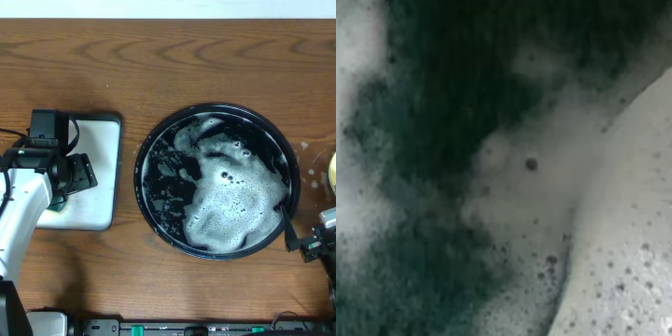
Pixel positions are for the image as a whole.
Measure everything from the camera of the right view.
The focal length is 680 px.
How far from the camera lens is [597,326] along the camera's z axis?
0.168 metres

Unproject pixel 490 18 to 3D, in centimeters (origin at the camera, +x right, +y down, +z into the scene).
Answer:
(-0.2, -2.9, 13.4)

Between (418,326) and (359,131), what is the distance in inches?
1.68

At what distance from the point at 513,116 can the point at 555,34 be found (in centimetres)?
1.8

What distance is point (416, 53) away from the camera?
13.8 cm

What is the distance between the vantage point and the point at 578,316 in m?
0.169

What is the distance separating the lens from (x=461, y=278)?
146mm

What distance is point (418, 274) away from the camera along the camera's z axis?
14.6 centimetres

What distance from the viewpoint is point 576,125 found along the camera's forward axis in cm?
13.9

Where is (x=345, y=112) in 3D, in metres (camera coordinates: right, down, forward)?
(-0.031, -0.011, 0.143)

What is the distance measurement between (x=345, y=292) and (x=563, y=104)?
60 millimetres

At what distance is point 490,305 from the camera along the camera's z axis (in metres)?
0.147

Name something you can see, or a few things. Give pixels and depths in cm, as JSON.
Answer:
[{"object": "green sponge", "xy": [444, 150], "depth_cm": 14.2}]

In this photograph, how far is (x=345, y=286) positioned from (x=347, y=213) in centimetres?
1.5

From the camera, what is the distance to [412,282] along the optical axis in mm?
146
